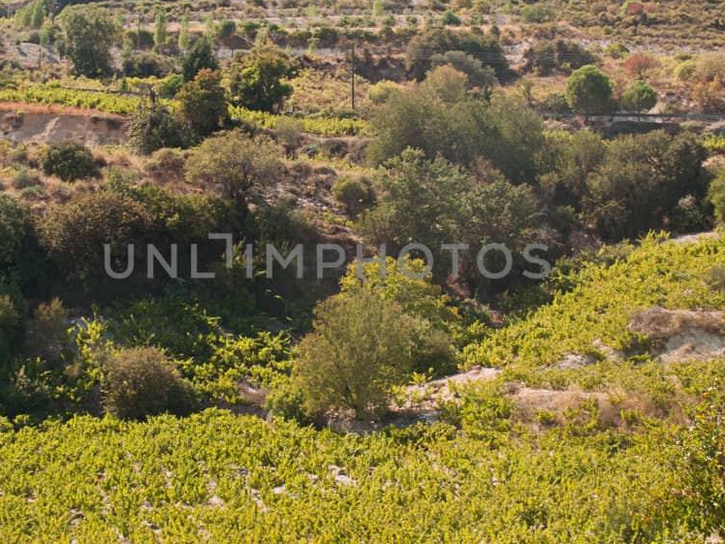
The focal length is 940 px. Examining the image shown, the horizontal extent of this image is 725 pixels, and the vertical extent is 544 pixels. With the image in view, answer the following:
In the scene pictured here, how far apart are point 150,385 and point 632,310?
15165mm

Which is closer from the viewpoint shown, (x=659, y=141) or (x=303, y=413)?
(x=303, y=413)

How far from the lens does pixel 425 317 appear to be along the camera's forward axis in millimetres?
31267

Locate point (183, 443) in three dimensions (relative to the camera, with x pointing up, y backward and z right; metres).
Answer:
(-4.35, -23.86, -4.55)

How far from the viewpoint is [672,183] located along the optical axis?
40586 mm

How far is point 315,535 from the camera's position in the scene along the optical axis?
17515mm

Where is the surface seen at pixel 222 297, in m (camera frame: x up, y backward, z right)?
(-0.88, -33.22, -4.97)

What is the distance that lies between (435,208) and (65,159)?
14600 mm

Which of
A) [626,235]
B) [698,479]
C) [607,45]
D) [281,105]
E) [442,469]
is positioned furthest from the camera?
[607,45]

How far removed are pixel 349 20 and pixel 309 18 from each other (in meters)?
5.20

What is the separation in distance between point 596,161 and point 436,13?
41984 millimetres

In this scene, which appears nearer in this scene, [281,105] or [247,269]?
[247,269]

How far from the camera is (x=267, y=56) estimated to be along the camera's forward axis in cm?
4965

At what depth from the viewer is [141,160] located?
39.1 metres

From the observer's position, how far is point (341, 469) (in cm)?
2249

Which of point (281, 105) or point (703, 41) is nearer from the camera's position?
point (281, 105)

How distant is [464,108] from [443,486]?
82.5 feet

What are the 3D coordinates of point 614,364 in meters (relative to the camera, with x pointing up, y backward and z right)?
(-2.70, -28.15, 7.37)

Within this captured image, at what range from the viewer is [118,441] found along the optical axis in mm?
23962

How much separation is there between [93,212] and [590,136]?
22566 mm

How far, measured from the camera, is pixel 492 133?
42180mm

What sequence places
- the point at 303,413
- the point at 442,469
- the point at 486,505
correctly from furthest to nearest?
the point at 303,413 → the point at 442,469 → the point at 486,505

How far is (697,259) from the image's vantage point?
112ft
